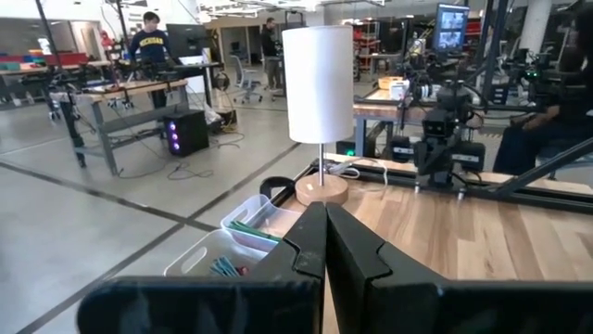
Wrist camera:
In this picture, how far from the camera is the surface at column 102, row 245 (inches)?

Its depth is about 83.8 in.

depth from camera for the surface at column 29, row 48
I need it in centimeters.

The depth is 444.5 cm.

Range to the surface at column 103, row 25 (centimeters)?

It's about 442.2 cm away.

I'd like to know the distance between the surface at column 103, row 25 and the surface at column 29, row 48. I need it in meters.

Just about 1.169 m.

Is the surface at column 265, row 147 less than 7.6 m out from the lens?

yes

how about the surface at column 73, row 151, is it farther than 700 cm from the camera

no

